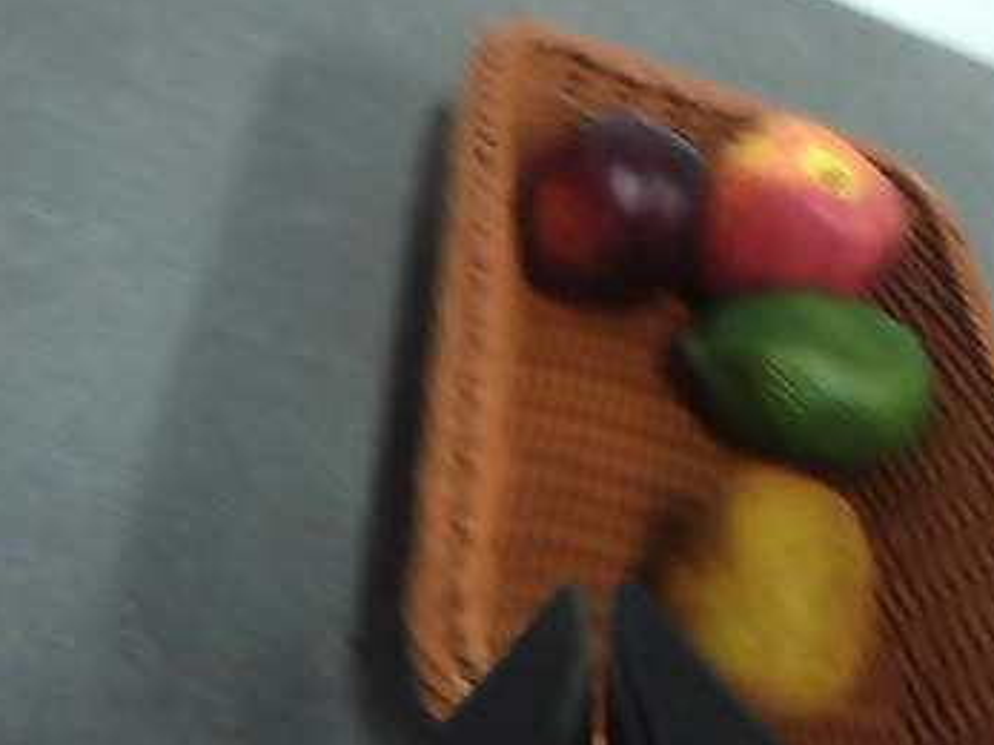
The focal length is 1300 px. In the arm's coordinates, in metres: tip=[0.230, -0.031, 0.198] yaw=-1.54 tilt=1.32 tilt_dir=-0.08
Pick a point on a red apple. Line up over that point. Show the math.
Red apple: at (803, 216)
Going straight down, the gripper lands: below the picture
Error right in the picture ~ 0.111 m
Error up in the picture ~ 0.276 m
Picture right, in the arm's axes = (cos(yaw), sin(yaw)) = (cos(-1.54), sin(-1.54)) = (0.031, -1.000)
Picture up, in the arm's axes = (-sin(yaw), cos(yaw)) = (1.000, 0.031)
Move = error right * picture right + error up * picture up = 0.111 * (0.031, -1.000) + 0.276 * (1.000, 0.031) = (0.279, -0.102) m
Target = tip + move = (0.230, -0.031) + (0.279, -0.102) = (0.509, -0.133) m
Length of the move = sqrt(0.279**2 + (-0.102)**2) = 0.297 m
Lined up before the move (within 0.02 m)? 0.297 >= 0.02, so no
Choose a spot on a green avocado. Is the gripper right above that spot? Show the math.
Green avocado: at (812, 379)
Going straight down, the gripper lands: below the picture
Error right in the picture ~ 0.118 m
Error up in the picture ~ 0.221 m
Picture right, in the arm's axes = (cos(yaw), sin(yaw)) = (cos(-1.54), sin(-1.54)) = (0.031, -1.000)
Picture up, in the arm's axes = (-sin(yaw), cos(yaw)) = (1.000, 0.031)
Move = error right * picture right + error up * picture up = 0.118 * (0.031, -1.000) + 0.221 * (1.000, 0.031) = (0.225, -0.111) m
Target = tip + move = (0.230, -0.031) + (0.225, -0.111) = (0.455, -0.142) m
Length of the move = sqrt(0.225**2 + (-0.111)**2) = 0.251 m
Lined up (within 0.02 m)? 0.251 >= 0.02, so no
